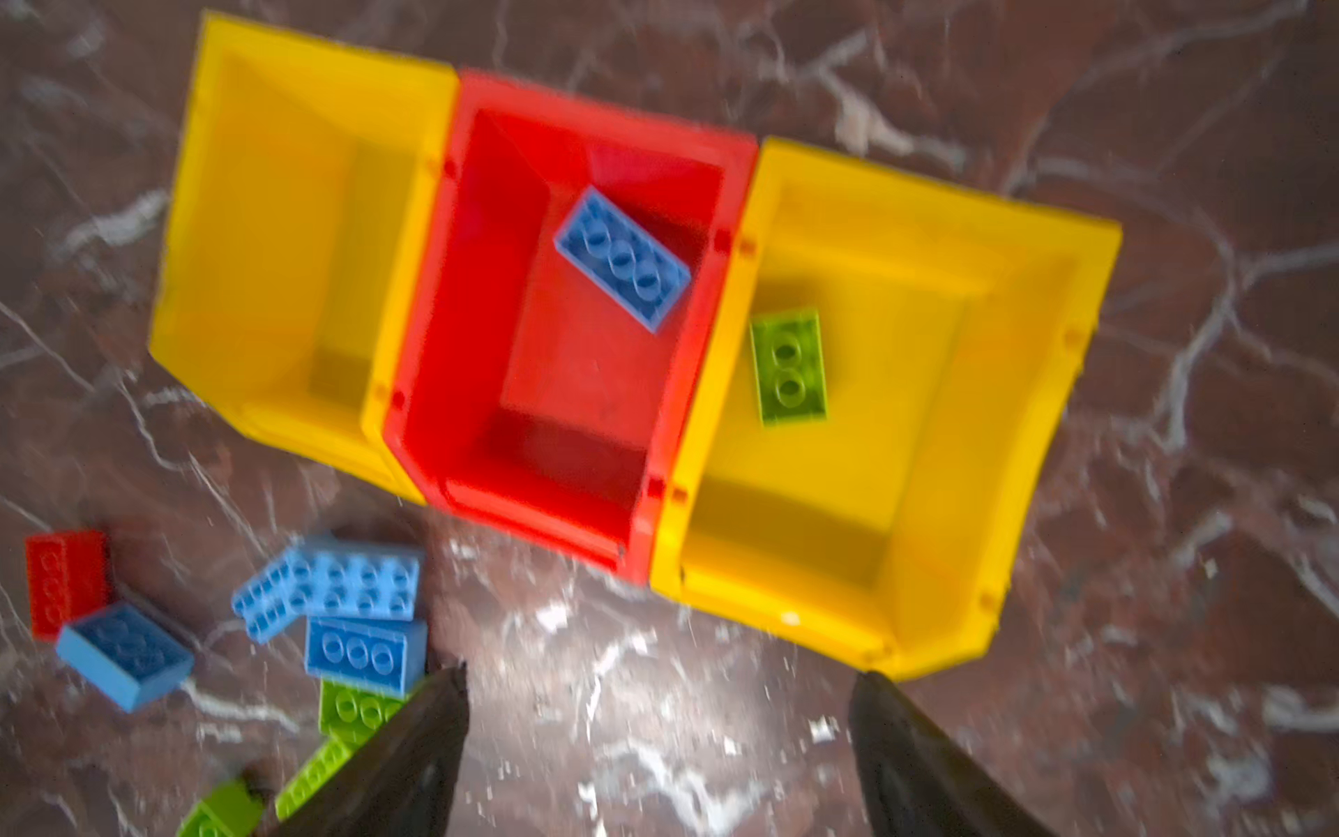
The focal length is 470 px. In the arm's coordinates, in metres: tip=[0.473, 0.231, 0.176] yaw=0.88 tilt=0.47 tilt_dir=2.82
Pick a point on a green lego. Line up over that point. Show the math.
Green lego: pixel (789, 367)
Spot straight below the gripper: (702, 513)
Gap right in the image ≈ 0.042 m
Gap up in the image ≈ 0.070 m
Image right, in the arm's axes = (cos(yaw), sin(yaw)) = (cos(0.88), sin(0.88)) = (0.637, 0.771)
Image up, in the arm's axes = (-sin(yaw), cos(yaw)) = (-0.771, 0.637)
Move = gap right × image right + gap up × image up = 0.042 × (0.637, 0.771) + 0.070 × (-0.771, 0.637) = (-0.027, 0.077) m
New position = tip + move = (0.473, 0.231) + (-0.027, 0.077) = (0.446, 0.308) m
Length of the move = √((-0.027)² + 0.077²) = 0.082 m
Lined up before moving (within 0.02 m)? 0.082 ≥ 0.02, so no
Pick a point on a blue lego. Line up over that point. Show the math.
Blue lego: pixel (621, 257)
Spot straight below the gripper: (702, 513)
Gap right in the image ≈ -0.038 m
Gap up in the image ≈ 0.122 m
Image right, in the arm's axes = (cos(yaw), sin(yaw)) = (cos(0.88), sin(0.88)) = (0.637, 0.771)
Image up, in the arm's axes = (-sin(yaw), cos(yaw)) = (-0.771, 0.637)
Move = gap right × image right + gap up × image up = -0.038 × (0.637, 0.771) + 0.122 × (-0.771, 0.637) = (-0.118, 0.048) m
New position = tip + move = (0.473, 0.231) + (-0.118, 0.048) = (0.355, 0.279) m
Length of the move = √((-0.118)² + 0.048²) = 0.127 m
Lined up before moving (within 0.02 m)? 0.127 ≥ 0.02, so no
